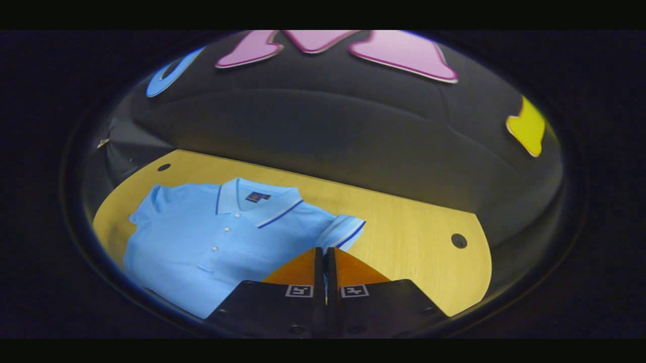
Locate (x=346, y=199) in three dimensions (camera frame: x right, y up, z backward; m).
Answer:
(0.050, -0.015, -0.329)

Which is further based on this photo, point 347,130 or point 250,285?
point 347,130

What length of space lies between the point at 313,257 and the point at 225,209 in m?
0.22

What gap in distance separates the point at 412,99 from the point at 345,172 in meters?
0.23

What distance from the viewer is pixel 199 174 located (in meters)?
0.33

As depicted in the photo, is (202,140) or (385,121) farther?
(202,140)

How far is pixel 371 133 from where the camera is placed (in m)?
0.24

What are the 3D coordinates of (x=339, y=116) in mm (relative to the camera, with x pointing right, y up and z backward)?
(28, 147, -226)

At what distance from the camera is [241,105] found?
0.760 ft

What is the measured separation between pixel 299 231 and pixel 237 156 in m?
0.33

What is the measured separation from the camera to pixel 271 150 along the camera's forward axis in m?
0.34

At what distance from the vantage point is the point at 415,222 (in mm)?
295

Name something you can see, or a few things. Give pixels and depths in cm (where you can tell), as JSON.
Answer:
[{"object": "bench", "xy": [404, 227], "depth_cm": 28.1}, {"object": "sleeve cuff", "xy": [345, 229]}]

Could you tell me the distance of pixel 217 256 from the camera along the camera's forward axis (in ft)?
0.56

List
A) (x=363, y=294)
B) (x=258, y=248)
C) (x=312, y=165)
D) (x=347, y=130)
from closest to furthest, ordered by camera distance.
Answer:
(x=363, y=294) < (x=258, y=248) < (x=347, y=130) < (x=312, y=165)

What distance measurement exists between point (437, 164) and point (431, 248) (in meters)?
0.20

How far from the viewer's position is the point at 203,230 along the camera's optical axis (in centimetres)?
19.7

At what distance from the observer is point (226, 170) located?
36.3 centimetres
